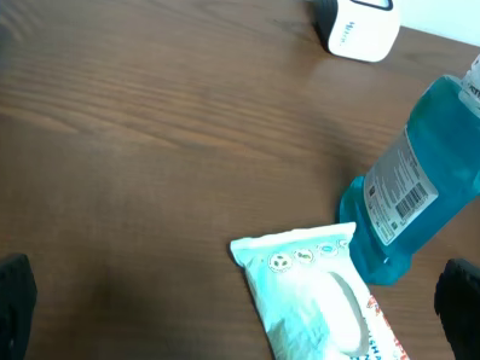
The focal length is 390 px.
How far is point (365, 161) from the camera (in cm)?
36.3
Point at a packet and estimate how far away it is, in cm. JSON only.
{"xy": [324, 323], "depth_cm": 20.4}
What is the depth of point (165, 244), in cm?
24.5
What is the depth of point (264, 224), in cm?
27.9
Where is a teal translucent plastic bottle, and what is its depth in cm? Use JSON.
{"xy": [464, 149], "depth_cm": 20.6}
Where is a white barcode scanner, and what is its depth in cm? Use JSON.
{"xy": [357, 11], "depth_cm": 45.5}
